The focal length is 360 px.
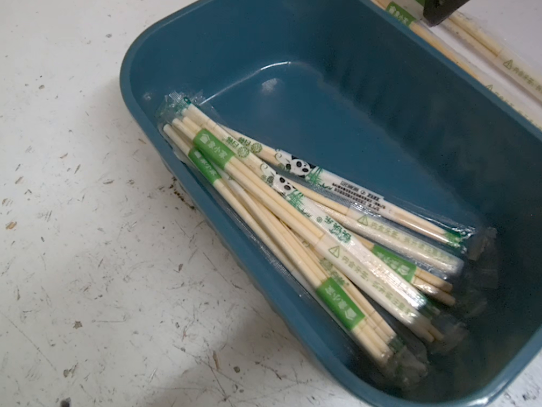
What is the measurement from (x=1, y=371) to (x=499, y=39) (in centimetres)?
44.1

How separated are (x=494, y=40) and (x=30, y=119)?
1.272 feet

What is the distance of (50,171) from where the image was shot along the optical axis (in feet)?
0.793

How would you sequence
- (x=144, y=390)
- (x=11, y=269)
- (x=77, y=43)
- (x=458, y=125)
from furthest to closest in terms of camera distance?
(x=77, y=43), (x=458, y=125), (x=11, y=269), (x=144, y=390)

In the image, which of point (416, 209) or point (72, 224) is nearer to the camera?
point (72, 224)

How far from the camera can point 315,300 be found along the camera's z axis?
0.217 metres

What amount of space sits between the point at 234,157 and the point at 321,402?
150 mm

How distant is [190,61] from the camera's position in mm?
271

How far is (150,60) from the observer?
24.0 cm

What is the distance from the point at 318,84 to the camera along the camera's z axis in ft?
0.985

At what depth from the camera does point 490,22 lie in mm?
351

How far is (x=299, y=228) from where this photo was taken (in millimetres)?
227

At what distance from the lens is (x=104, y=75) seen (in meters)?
0.286

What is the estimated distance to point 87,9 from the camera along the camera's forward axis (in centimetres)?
32.3

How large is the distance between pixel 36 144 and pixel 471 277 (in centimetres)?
30.3

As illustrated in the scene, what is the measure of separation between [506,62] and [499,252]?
17.7 centimetres

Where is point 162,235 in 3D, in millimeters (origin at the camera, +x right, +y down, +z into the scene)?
(-70, 19, 226)

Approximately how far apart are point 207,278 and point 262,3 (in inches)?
7.82

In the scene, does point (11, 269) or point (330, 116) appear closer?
point (11, 269)

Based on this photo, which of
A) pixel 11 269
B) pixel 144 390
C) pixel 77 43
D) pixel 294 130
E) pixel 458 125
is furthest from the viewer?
pixel 77 43

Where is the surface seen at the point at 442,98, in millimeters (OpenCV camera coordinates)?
(106, -60, 237)

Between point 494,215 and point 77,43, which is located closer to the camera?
point 494,215

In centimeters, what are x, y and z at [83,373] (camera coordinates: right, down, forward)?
(-10.2, 8.7, 18.5)
